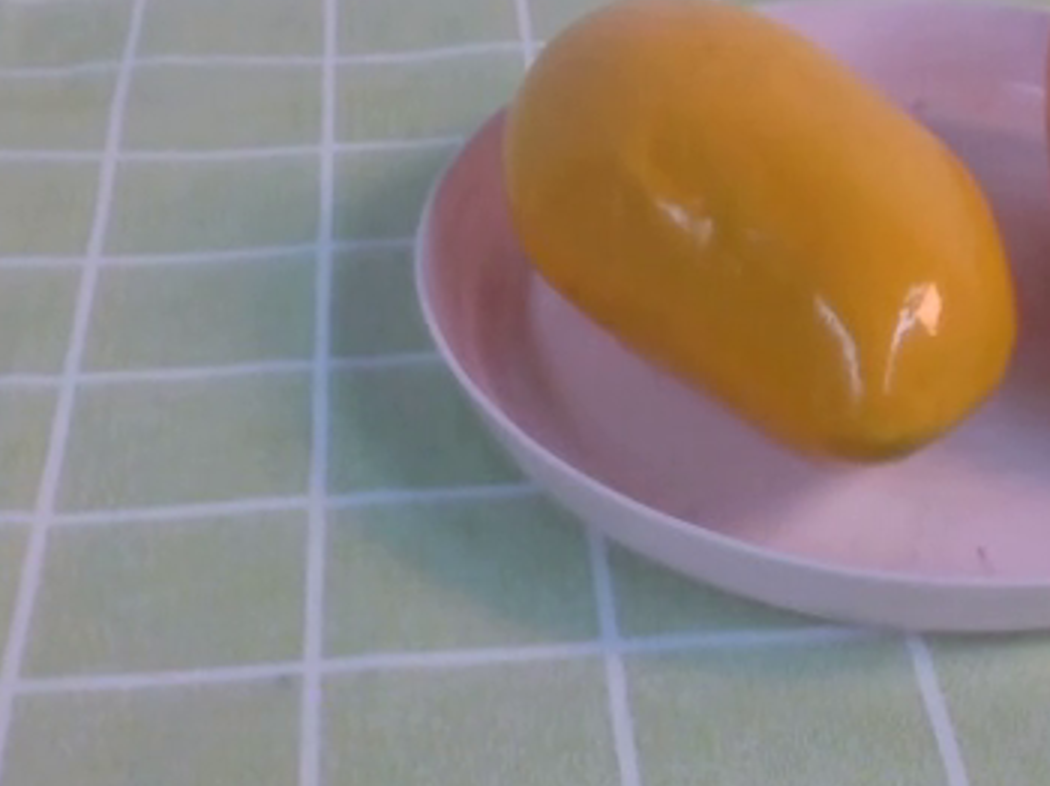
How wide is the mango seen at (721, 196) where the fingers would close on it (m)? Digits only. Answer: 0.060
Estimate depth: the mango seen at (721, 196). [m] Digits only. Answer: 0.303
